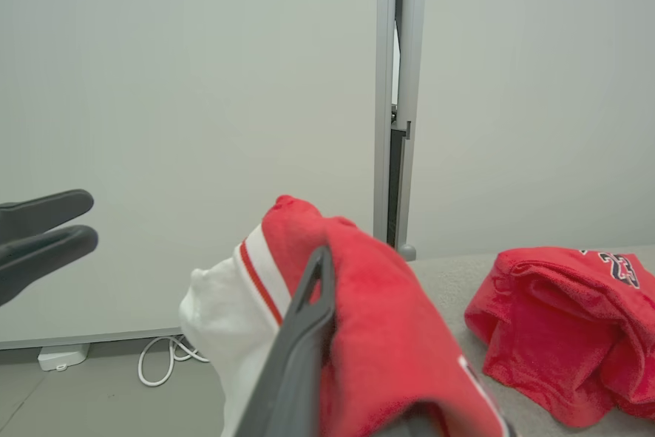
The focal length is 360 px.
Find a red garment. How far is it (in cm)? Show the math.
Location: (575, 318)
Opposite edges: (604, 414), (625, 254)
Span in the image = √((625 - 604)² + (414 - 254)²) = 161 px
True span ≈ 11.6 cm
Depth = focal length · true span / span in the image = 360 · 11.6 / 161 = 25.9 cm
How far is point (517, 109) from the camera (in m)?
0.680
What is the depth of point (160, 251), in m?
0.727
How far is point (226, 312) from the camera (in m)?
0.136
